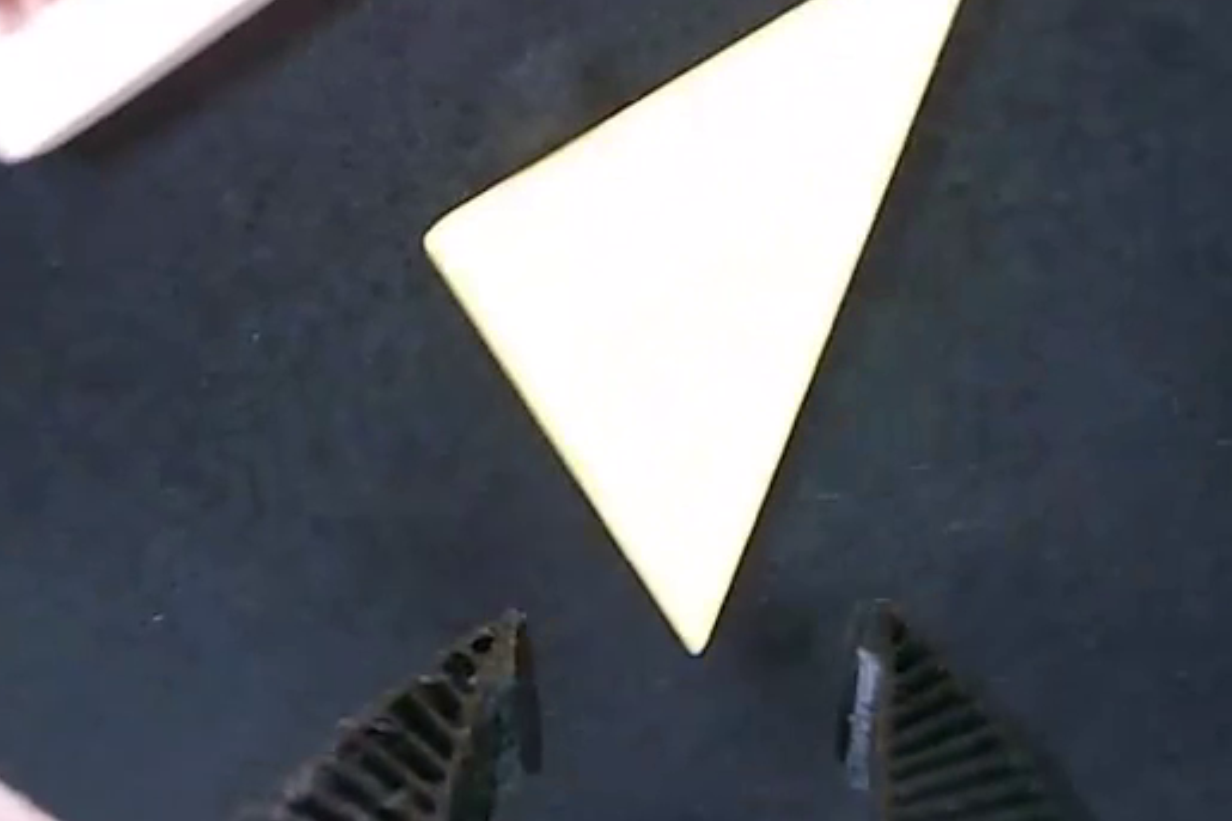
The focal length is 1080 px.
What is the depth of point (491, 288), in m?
0.139
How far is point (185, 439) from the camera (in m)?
0.155
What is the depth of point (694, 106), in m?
0.127
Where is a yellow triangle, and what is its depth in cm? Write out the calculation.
Location: (714, 355)
Opposite edges: (516, 175), (841, 303)
Span in pixels = √((841 − 516)² + (303 − 175)²) = 349 px
Real span ≈ 4.3 cm
Depth = focal length × real span ÷ span in pixels = 1080 × 4.3 ÷ 349 = 13.3 cm
